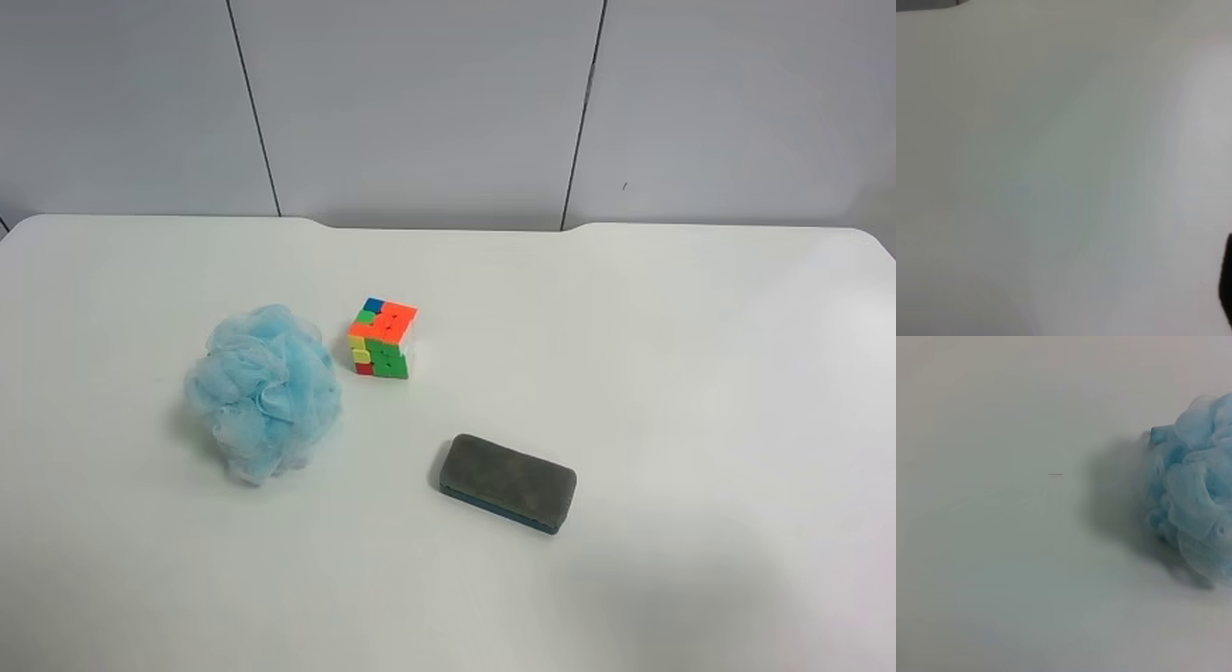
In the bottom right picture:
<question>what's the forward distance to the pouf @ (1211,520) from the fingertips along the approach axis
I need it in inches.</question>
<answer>8.1</answer>
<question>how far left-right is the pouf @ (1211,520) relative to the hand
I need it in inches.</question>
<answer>4.9 to the right</answer>
